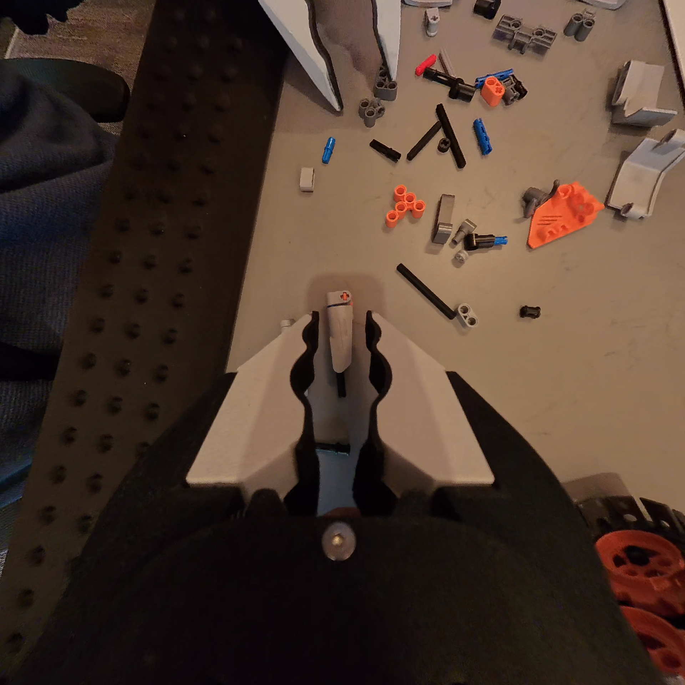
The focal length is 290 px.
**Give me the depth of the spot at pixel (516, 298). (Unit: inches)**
6.9 inches

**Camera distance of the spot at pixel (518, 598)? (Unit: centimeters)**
4.3 centimeters

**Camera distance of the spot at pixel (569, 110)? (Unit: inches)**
7.4 inches

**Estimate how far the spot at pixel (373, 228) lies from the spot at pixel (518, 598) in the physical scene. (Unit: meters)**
0.185 meters

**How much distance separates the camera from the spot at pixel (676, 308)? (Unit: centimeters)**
16.7 centimeters

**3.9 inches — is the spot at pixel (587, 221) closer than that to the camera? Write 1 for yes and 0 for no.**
0

